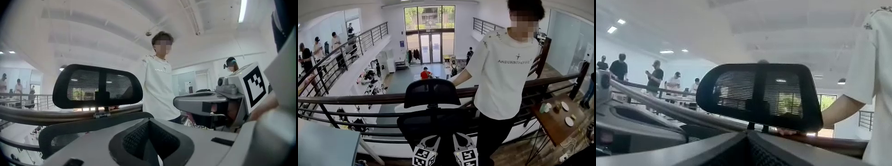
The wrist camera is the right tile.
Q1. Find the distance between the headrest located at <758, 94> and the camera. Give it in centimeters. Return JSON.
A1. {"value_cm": 39.1}

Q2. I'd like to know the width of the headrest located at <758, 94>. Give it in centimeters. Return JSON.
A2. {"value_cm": 18.2}

